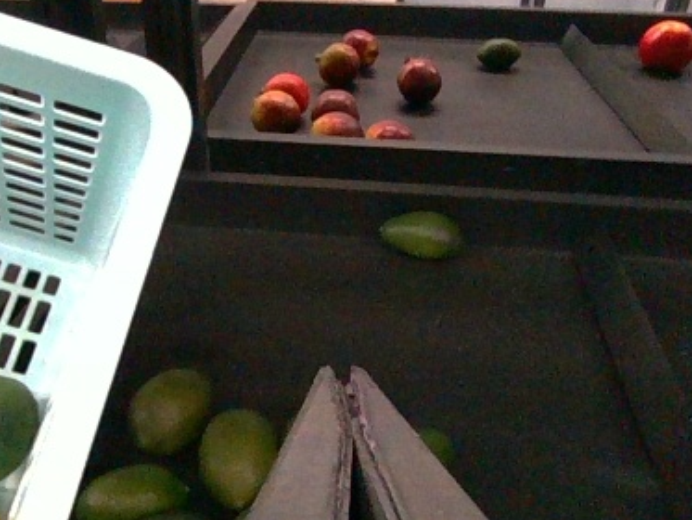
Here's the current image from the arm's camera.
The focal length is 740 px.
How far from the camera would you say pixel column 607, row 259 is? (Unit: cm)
87.7 cm, roughly.
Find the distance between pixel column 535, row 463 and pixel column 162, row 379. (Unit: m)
Estimated: 0.324 m.
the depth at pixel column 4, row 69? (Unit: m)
Looks like 0.333 m.
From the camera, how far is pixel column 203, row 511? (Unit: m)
0.553 m, roughly.
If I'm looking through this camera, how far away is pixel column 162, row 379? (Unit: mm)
Pixel column 162, row 379 sits about 626 mm away.
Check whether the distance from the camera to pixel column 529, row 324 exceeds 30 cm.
yes
